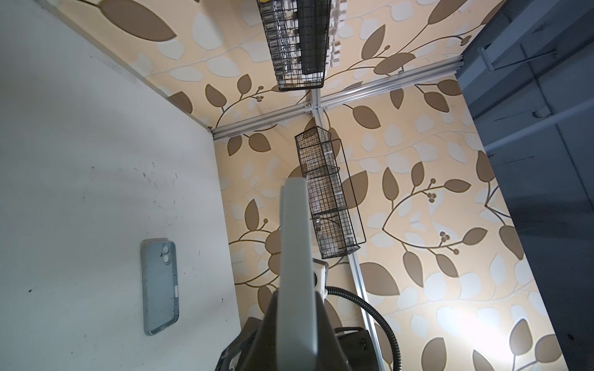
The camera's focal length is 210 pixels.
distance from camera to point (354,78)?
72.2 cm
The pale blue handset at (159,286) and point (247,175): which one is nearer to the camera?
the pale blue handset at (159,286)
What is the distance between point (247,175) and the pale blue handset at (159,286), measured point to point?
47.4 cm
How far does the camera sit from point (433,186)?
71.2 cm
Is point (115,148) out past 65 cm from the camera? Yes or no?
no
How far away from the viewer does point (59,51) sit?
32.0 cm
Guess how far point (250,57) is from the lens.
53.6 cm
